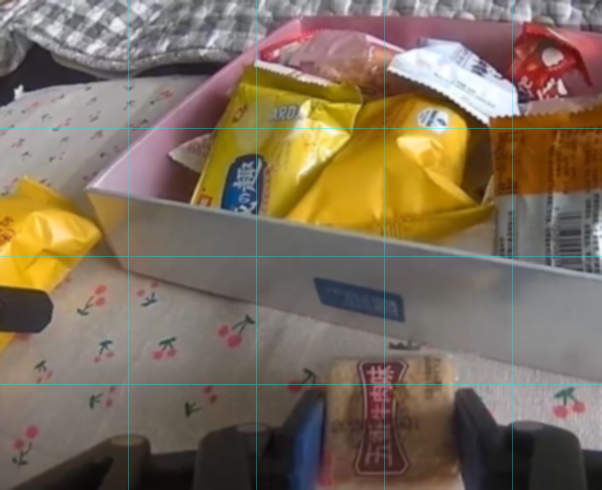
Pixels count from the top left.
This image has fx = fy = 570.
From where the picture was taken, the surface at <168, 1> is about 536 millimetres away.
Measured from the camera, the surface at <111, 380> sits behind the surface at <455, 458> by 104 millimetres.
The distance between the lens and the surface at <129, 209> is 224 millimetres.
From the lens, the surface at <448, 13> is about 338 millimetres away.
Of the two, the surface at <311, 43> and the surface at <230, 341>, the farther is the surface at <311, 43>.
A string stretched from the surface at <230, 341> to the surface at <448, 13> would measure 252 millimetres.
